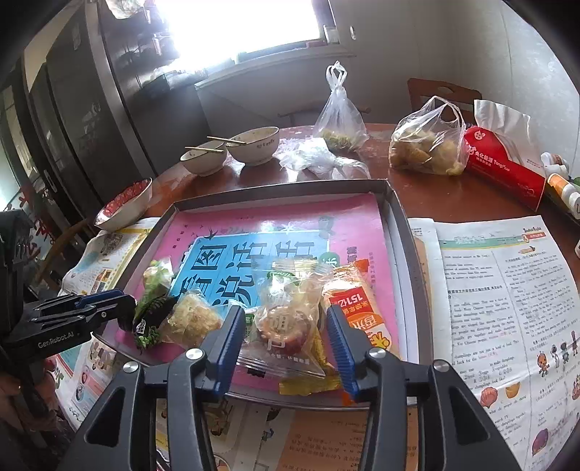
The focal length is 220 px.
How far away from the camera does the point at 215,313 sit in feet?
0.518

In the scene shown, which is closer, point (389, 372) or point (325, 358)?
point (389, 372)

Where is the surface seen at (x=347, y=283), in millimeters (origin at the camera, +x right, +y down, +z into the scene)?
(43, 21, 155)

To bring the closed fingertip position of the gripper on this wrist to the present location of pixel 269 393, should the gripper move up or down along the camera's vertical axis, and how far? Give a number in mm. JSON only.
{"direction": "down", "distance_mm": 59}

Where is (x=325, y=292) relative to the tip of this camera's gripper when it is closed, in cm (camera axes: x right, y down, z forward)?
(2.6, -0.9, 2.6)

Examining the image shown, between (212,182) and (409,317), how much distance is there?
1.388 ft

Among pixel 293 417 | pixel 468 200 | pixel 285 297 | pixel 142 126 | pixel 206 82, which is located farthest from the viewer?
pixel 206 82

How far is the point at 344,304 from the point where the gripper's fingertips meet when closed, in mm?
41

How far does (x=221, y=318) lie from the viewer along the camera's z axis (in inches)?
6.22

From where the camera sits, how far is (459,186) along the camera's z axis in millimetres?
261

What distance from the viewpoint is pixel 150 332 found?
6.30 inches

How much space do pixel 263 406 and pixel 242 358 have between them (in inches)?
2.33

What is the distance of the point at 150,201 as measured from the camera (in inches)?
17.69

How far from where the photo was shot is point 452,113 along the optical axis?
0.791 ft

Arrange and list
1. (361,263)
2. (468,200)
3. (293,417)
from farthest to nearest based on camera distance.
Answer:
(468,200)
(361,263)
(293,417)

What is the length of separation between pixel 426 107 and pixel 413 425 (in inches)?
16.98

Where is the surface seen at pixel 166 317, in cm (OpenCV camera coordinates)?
(-10.8, 5.7, 17.2)

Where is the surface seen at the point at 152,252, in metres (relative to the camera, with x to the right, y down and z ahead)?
(-0.184, -0.001, 0.264)

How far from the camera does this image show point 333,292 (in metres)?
0.154

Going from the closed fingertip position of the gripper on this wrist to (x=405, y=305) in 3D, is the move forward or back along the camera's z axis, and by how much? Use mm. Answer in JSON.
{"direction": "forward", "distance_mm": 25}

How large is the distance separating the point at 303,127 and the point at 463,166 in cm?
46.7

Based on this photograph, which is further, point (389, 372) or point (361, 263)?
point (361, 263)

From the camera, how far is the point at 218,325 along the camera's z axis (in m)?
0.154

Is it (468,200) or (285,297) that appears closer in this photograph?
(285,297)

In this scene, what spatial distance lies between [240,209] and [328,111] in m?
0.278

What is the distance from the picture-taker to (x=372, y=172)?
0.331 meters

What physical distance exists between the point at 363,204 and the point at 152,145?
966 mm
